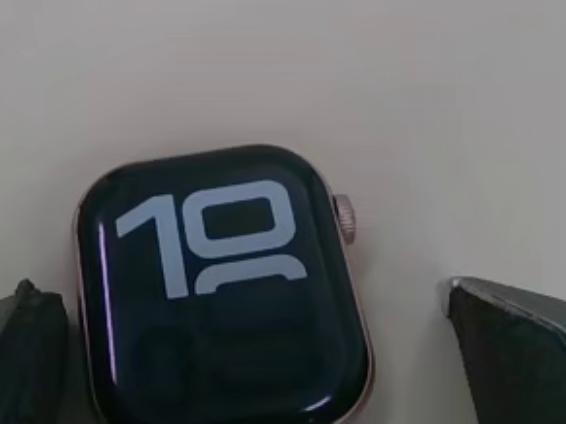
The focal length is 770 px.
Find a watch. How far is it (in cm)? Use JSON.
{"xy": [218, 304], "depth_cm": 9.2}
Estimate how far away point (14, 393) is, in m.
0.081
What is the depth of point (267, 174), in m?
0.099
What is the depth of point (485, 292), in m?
0.094
